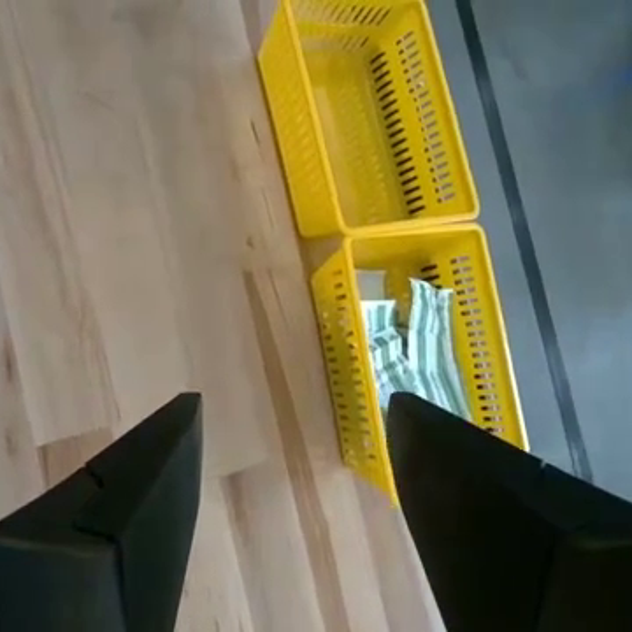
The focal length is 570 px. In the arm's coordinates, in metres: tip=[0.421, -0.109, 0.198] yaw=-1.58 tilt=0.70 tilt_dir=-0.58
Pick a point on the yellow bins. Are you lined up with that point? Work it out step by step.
Yellow bins: pixel (381, 176)
Going straight down, the gripper lands at: (100, 429)
Error right in the image ≈ 0.186 m
Error up in the image ≈ 0.179 m
Image right, in the arm's axes = (cos(yaw), sin(yaw)) = (cos(-1.58), sin(-1.58)) = (-0.009, -1.000)
Image up, in the arm's axes = (-sin(yaw), cos(yaw)) = (1.000, -0.009)
Move = error right * image right + error up * image up = 0.186 * (-0.009, -1.000) + 0.179 * (1.000, -0.009) = (0.177, -0.188) m
Target = tip + move = (0.421, -0.109) + (0.177, -0.188) = (0.598, -0.297) m
Length of the move = sqrt(0.177^2 + (-0.188)^2) = 0.258 m
Lined up (within 0.02 m)? 0.258 >= 0.02, so no
